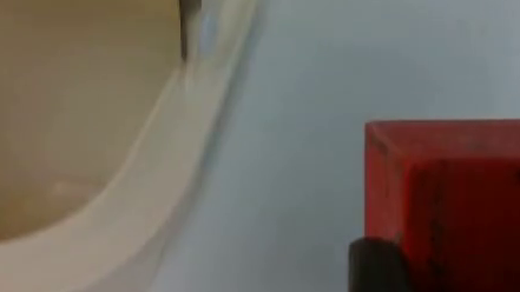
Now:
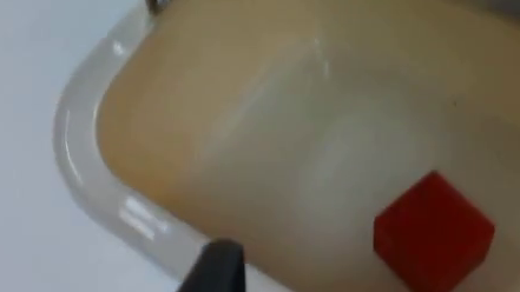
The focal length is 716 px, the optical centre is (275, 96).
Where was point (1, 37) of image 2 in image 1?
out of view
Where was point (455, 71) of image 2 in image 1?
out of view
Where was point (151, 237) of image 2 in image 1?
out of view
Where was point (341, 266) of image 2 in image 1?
out of view
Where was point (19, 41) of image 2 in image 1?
out of view
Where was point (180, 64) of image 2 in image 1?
out of view
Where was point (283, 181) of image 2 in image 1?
out of view
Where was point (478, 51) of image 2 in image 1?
out of view
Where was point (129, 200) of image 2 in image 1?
out of view
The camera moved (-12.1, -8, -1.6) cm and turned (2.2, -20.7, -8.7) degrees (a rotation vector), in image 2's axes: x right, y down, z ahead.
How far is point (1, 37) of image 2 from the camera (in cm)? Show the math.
In image 1: out of view, so can't triangulate
Depth ≈ 58.7 cm
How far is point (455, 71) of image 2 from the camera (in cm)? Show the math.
In image 1: out of view, so can't triangulate
Depth ≈ 50.4 cm
